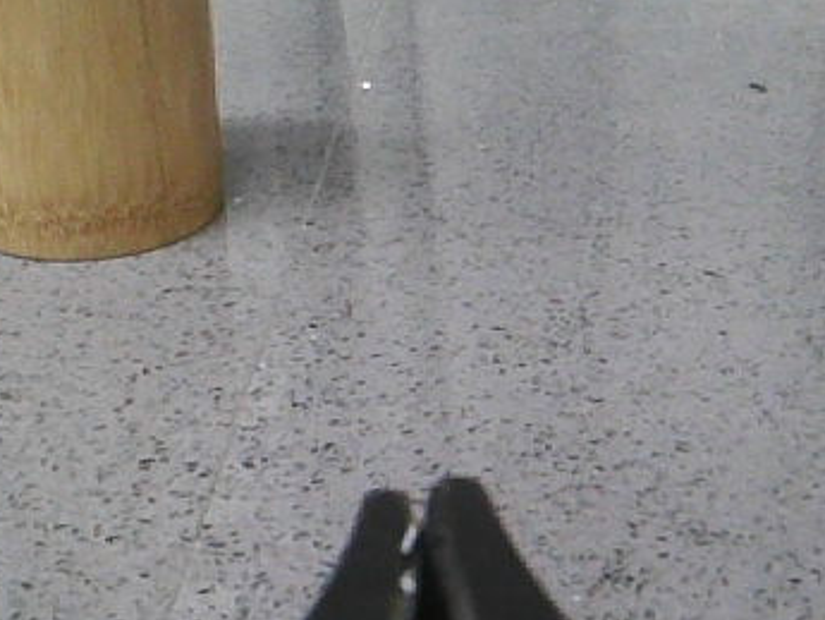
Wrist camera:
**Point to the bamboo cylinder.**
(x=63, y=3)

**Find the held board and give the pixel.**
Not found.

